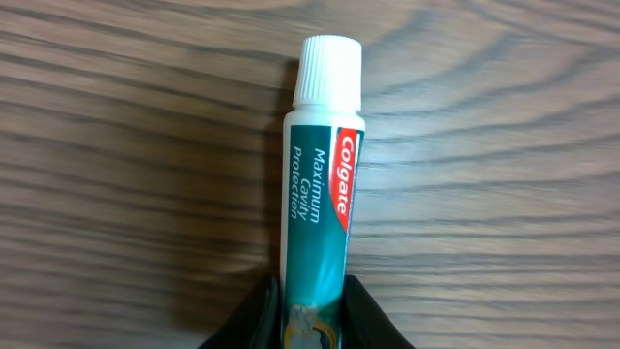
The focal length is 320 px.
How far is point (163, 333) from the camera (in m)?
0.096
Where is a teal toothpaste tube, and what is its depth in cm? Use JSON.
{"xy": [324, 125], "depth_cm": 7.6}
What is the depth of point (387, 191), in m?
0.100
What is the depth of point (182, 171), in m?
0.094
